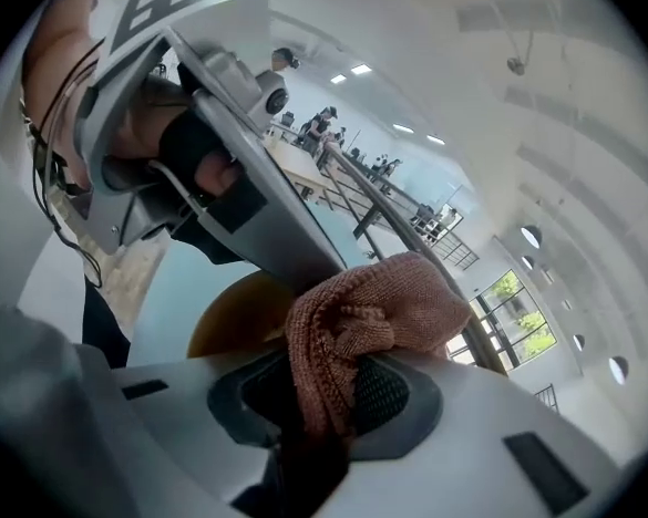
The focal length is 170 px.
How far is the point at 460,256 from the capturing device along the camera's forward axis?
16.421 feet

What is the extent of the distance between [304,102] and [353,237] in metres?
6.41

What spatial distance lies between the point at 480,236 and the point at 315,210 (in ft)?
21.56

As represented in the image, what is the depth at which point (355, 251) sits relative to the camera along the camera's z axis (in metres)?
0.87

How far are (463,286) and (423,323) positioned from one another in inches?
319.88

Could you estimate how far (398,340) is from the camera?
0.284 feet

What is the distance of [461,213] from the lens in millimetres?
4109

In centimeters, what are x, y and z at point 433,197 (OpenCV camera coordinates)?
(358.7, -200.5, 467.3)

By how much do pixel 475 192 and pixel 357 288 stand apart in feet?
15.98

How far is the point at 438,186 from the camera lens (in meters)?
4.53

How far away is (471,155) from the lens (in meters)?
2.12

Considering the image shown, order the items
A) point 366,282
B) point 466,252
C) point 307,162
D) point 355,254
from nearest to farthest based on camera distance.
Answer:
point 366,282 < point 355,254 < point 307,162 < point 466,252

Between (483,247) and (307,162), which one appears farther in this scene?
(483,247)

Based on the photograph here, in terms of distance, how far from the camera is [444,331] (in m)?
0.08

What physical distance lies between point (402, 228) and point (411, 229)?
0.04 meters

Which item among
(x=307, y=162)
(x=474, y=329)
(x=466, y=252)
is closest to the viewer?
(x=474, y=329)

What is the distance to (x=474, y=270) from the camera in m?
5.40

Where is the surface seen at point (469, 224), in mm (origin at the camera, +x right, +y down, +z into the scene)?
(4489, -1061, 4116)

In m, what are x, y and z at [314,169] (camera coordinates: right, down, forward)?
(-0.107, -0.928, 1.608)

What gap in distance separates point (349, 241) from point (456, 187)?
5497 millimetres

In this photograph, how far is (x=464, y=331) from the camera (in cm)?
45.0

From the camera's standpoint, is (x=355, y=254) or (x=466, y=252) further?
(x=466, y=252)
